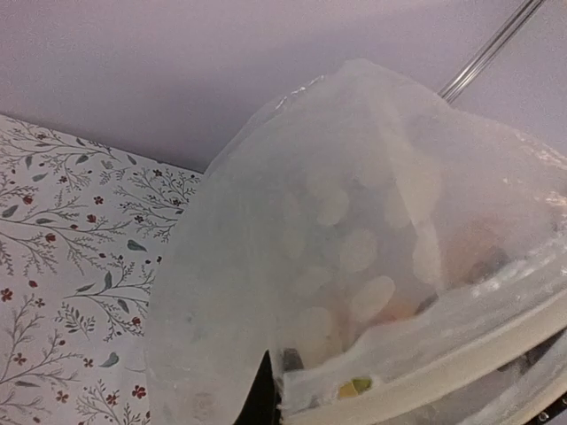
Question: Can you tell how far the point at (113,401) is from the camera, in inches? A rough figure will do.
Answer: About 10 in

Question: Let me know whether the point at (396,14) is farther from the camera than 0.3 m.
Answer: Yes

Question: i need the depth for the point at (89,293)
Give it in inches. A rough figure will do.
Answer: About 13 in

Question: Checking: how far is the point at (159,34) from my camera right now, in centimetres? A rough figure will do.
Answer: About 40 cm

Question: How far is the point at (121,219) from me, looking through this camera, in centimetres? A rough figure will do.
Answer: About 43 cm

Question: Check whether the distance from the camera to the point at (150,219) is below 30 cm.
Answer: No

